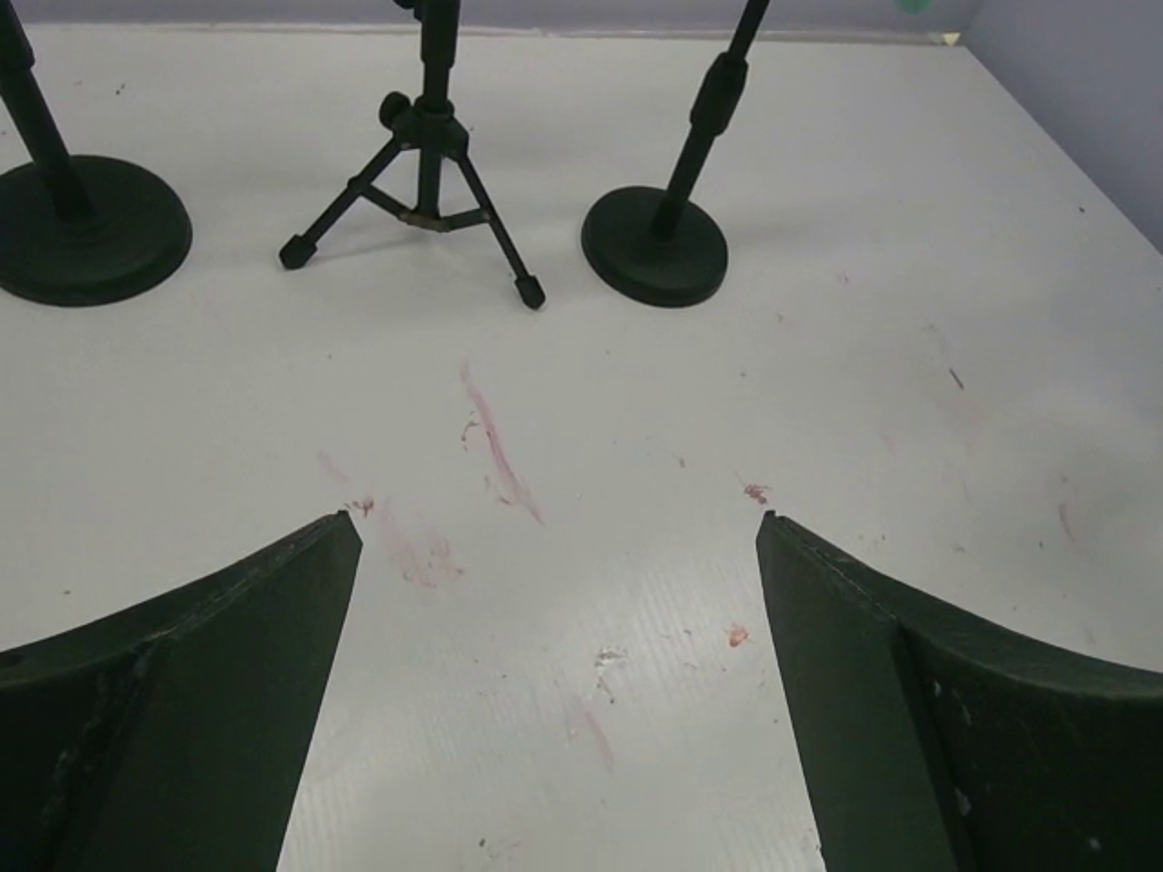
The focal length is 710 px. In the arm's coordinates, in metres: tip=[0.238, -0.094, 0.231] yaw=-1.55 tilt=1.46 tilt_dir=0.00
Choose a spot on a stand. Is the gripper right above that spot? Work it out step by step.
Stand: at (426, 126)
Going straight down, the gripper lands at: (467, 738)
Offset right in the image ≈ -0.060 m
Offset up in the image ≈ 0.301 m
Image right, in the arm's axes = (cos(yaw), sin(yaw)) = (cos(-1.55), sin(-1.55)) = (0.021, -1.000)
Image up, in the arm's axes = (-sin(yaw), cos(yaw)) = (1.000, 0.021)
Move = offset right · image right + offset up · image up = -0.060 · (0.021, -1.000) + 0.301 · (1.000, 0.021) = (0.300, 0.066) m
New position = tip + move = (0.238, -0.094) + (0.300, 0.066) = (0.538, -0.028) m
Distance to move = √(0.300² + 0.066²) = 0.307 m
Lined up (within 0.02 m)? 0.307 ≥ 0.02, so no
